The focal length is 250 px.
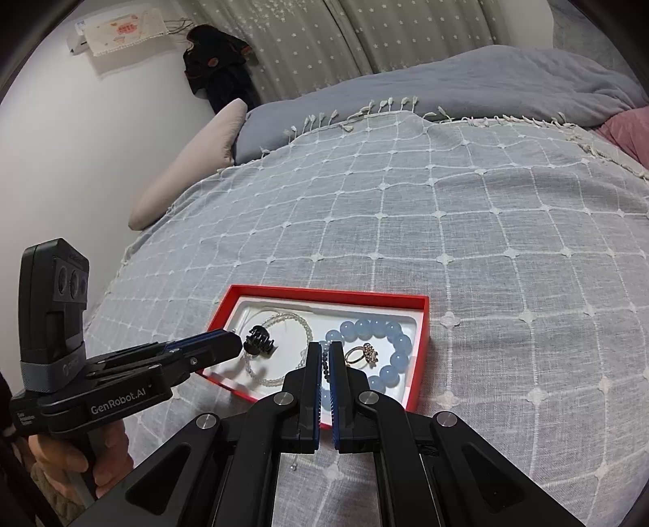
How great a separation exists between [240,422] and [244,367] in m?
0.13

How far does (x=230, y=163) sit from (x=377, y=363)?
2.629ft

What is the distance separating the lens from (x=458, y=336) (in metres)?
0.18

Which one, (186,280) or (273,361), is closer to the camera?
(273,361)

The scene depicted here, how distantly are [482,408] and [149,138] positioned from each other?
2099 mm

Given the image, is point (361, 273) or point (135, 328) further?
point (135, 328)

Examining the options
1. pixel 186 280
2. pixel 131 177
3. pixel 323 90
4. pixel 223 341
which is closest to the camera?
pixel 223 341

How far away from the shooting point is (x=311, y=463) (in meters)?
0.16

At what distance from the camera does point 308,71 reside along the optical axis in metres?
1.51

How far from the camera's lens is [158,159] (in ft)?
4.39

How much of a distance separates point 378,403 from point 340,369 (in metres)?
0.02

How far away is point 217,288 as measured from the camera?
1.111ft

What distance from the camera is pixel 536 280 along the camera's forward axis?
16.8cm

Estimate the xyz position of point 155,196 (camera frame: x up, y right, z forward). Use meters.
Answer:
(0.341, -0.650, 0.748)

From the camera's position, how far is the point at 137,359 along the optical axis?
144mm

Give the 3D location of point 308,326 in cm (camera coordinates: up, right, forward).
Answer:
(-3.2, -1.3, 19.3)

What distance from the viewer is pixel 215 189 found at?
62.9cm

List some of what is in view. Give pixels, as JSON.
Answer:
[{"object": "dark-beaded strand", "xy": [325, 359]}]
